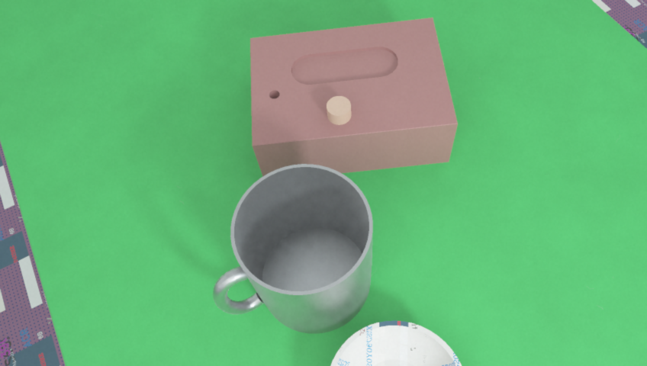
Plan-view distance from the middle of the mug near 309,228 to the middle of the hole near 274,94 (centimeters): 14.6 cm
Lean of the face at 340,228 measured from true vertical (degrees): 2 deg
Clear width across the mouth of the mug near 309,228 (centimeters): 8.9 cm
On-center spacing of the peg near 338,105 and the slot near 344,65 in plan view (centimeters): 5.2 cm
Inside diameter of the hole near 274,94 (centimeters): 0.9 cm
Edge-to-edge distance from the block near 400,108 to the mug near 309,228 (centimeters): 4.9 cm
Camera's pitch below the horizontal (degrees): 61 deg
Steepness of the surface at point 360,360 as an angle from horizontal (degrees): 44 deg
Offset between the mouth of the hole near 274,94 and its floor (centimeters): 0.8 cm
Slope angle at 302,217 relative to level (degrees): 89 deg
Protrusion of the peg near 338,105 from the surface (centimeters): 1.3 cm
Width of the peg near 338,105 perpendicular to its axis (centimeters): 2.0 cm
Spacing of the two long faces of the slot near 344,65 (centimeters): 3.4 cm
